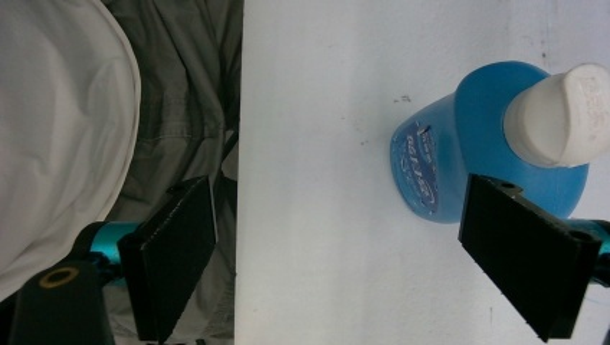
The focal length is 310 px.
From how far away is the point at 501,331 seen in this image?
0.913 ft

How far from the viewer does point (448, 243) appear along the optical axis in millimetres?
288

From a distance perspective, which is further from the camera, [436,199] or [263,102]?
[263,102]

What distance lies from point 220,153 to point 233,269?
0.128m

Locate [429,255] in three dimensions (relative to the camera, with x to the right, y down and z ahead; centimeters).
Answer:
(11.5, 7.7, 28.8)

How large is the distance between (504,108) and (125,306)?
0.368 metres

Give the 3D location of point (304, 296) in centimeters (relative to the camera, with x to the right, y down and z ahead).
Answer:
(0.0, 11.7, 29.3)

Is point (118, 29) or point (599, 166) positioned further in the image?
point (118, 29)

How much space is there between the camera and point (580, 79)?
101mm

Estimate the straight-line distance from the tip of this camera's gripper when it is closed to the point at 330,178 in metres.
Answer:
0.189

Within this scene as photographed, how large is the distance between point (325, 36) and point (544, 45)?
20.9 centimetres

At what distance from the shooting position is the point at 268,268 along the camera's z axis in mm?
298

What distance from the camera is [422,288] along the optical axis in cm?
28.6

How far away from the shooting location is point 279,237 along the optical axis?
0.982 ft

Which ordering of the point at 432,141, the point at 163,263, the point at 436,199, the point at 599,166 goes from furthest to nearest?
the point at 599,166 > the point at 436,199 > the point at 432,141 > the point at 163,263

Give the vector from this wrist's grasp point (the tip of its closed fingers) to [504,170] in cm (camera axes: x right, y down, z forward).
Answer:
(7.5, -0.7, 1.8)

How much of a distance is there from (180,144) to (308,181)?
151 mm

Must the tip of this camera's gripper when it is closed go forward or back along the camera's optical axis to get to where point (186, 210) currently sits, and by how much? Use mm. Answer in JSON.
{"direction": "back", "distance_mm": 30}

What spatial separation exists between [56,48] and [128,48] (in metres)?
0.069

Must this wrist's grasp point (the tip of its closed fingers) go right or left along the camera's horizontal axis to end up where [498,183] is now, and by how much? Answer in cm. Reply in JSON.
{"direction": "right", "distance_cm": 4.6}

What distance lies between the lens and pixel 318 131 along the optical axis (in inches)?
12.03

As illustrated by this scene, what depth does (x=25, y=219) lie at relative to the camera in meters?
0.248

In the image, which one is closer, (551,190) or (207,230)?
(207,230)

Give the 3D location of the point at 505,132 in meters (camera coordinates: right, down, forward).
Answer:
(0.081, -0.016, 0.125)

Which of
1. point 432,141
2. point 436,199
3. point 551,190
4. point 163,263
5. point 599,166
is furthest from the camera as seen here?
point 599,166

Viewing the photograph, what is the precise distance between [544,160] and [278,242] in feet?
0.751

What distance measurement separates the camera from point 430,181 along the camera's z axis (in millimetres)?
200
